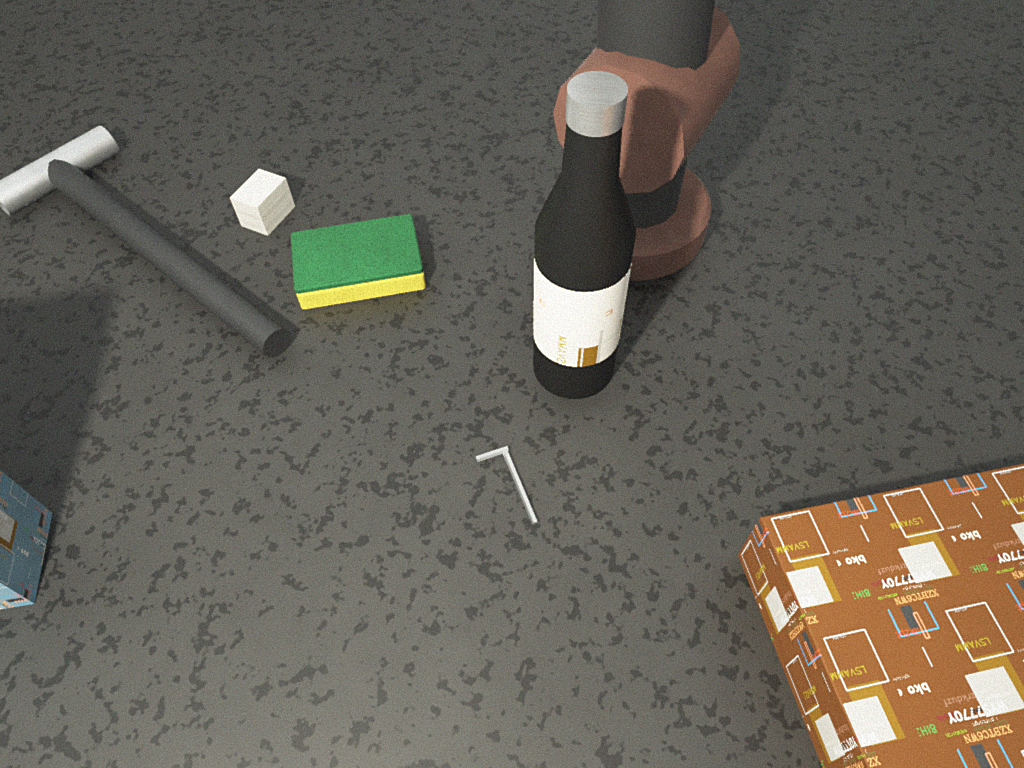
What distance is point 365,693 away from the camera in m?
0.431

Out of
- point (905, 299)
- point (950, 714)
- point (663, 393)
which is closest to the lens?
point (950, 714)

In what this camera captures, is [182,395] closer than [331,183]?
Yes

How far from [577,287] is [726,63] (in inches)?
8.18

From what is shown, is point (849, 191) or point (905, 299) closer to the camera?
point (905, 299)

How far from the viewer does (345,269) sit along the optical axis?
58.6 centimetres

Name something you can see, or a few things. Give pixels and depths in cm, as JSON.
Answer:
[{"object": "hex key", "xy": [515, 478], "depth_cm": 50.4}, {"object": "sponge", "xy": [356, 261], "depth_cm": 59.1}]

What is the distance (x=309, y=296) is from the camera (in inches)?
22.98

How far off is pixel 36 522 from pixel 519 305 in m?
0.361

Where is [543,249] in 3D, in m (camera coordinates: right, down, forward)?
(0.018, -0.078, 0.439)

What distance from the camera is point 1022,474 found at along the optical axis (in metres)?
0.440

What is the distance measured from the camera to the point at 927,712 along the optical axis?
0.368 metres

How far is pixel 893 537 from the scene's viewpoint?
419mm

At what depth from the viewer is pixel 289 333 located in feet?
1.856

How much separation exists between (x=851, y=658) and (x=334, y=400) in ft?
1.199

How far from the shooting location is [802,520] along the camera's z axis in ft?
1.397

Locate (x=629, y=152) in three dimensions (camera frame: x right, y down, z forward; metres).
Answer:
(0.080, -0.158, 0.516)

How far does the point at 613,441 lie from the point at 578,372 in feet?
0.178
